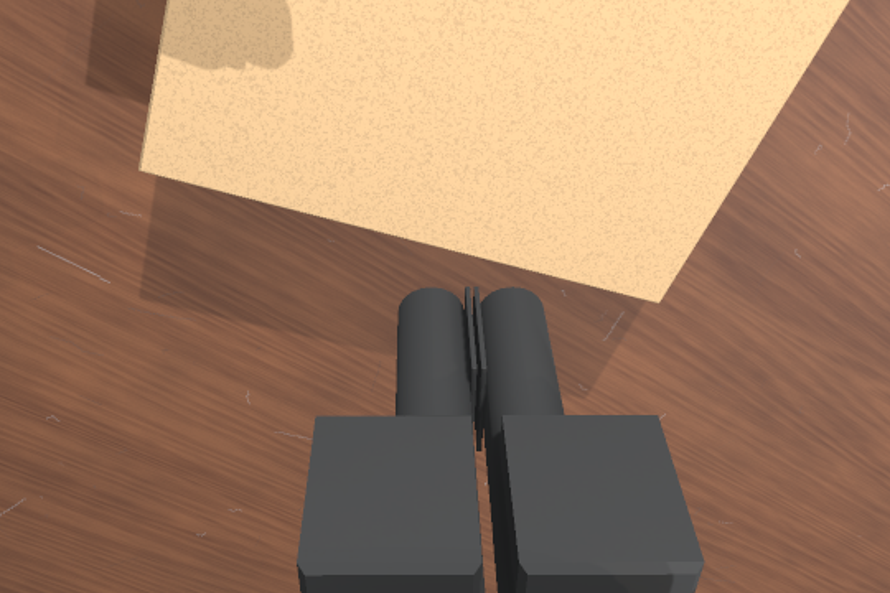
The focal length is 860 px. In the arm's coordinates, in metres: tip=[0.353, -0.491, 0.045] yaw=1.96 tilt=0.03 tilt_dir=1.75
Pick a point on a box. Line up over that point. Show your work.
Box: pixel (478, 53)
Spot straight below the gripper: (443, 117)
Error right in the image ≈ 0.009 m
Error up in the image ≈ 0.018 m
Image right, in the arm's axes = (cos(yaw), sin(yaw)) = (cos(1.96), sin(1.96)) = (-0.379, 0.925)
Image up, in the arm's axes = (-sin(yaw), cos(yaw)) = (-0.925, -0.379)
Move = error right × image right + error up × image up = 0.009 × (-0.379, 0.925) + 0.018 × (-0.925, -0.379) = (-0.020, 0.002) m
New position = tip + move = (0.353, -0.491) + (-0.020, 0.002) = (0.333, -0.489) m
Distance to move = √((-0.020)² + 0.002²) = 0.02010 m
Lined up before the move (within 0.02 m)? 0.02010 ≥ 0.02, so no
